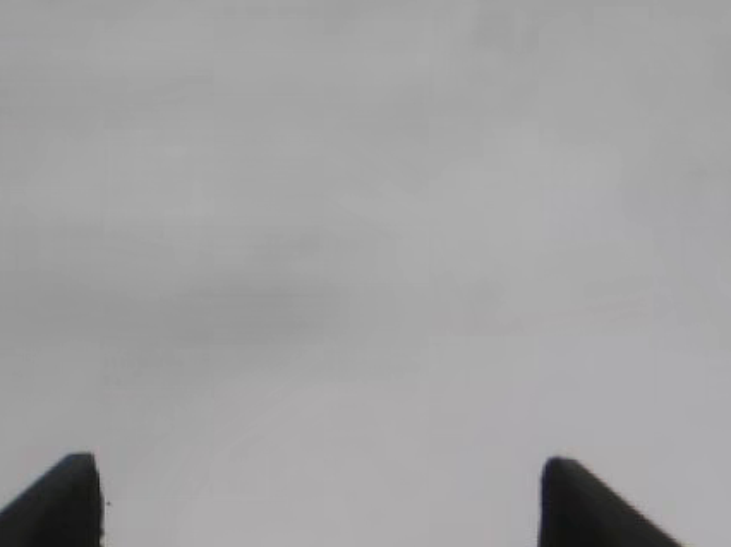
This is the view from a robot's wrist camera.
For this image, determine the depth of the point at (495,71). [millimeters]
374 mm
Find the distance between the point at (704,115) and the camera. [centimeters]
37 cm
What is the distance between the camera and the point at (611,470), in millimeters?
309 mm
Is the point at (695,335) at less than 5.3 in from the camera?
no
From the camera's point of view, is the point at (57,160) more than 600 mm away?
no
